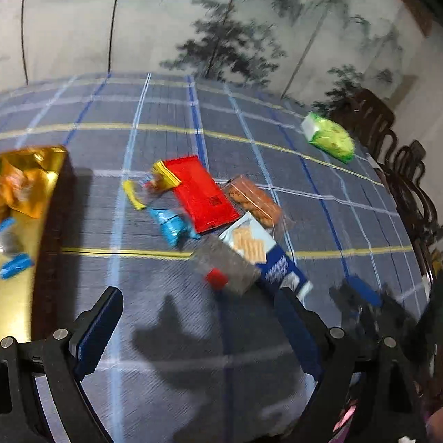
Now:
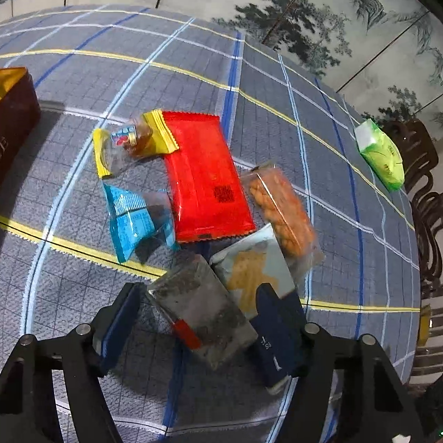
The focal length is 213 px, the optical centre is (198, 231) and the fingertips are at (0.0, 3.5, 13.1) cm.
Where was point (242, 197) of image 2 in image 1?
[226, 200]
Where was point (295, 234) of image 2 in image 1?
[266, 213]
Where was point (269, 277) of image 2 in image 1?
[256, 240]
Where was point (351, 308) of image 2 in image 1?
[332, 253]
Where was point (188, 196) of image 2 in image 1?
[195, 207]
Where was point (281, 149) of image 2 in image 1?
[244, 163]
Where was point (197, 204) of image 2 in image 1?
[201, 210]
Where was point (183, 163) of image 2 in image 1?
[186, 190]
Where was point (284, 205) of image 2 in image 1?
[253, 197]
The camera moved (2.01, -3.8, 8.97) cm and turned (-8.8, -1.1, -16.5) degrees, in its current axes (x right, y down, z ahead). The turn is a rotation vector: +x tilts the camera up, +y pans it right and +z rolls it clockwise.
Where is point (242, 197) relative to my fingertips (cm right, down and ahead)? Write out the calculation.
Same point in image 1: (226, 200)
Lens distortion: small
With the camera's turn undone = (226, 200) rotated by (8.8, 1.1, 16.5) degrees = (244, 176)
Shift in y = 176 - 197 = -21 px
Pixels from centre = 176 - 231 = -55 px
Depth = (focal length × move down - pixels from centre × move ahead) / shift = (213 × (-3.8) - (-55) × 8.97) / (-21) = (-809.4 - (-493.35)) / (-21) = -316.05 / (-21) = 15.1 cm
Right of the camera = (x - centre x) × depth / focal length = (242 - 198) × 15.1 / 213 = 3.1 cm
Down from the camera = (y - centre y) × depth / focal length = (197 - 231) × 15.1 / 213 = -2.4 cm
Offset = (right, down, depth) - fingertips = (3.1, -2.4, 15.1) - (0.0, 3.5, 13.1) = (3.1, -5.9, 2.0) cm
Is that point where the fingertips would close? no
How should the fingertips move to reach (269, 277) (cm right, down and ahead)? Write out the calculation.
Same point in image 1: (256, 240)
Lens distortion: small
With the camera's turn undone = (256, 240) rotated by (8.8, 1.1, 16.5) degrees = (260, 224)
Shift in y = 224 - 277 = -53 px
Pixels from centre = 224 - 231 = -7 px
Depth = (focal length × move down - pixels from centre × move ahead) / shift = (213 × (-3.8) - (-7) × 8.97) / (-53) = (-809.4 - (-62.79)) / (-53) = -746.61 / (-53) = 14.1 cm
Right of the camera ≈ 4.9 cm
Down from the camera ≈ 3.2 cm
Offset = (right, down, depth) - fingertips = (4.9, 3.2, 14.1) - (0.0, 3.5, 13.1) = (4.9, -0.3, 1.0) cm
Is that point where the fingertips would close? maybe
